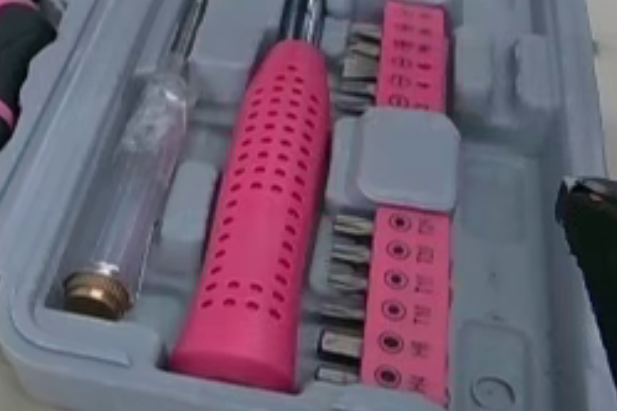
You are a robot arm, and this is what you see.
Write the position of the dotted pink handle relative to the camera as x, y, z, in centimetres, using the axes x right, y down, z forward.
1.4, 3.8, 18.4
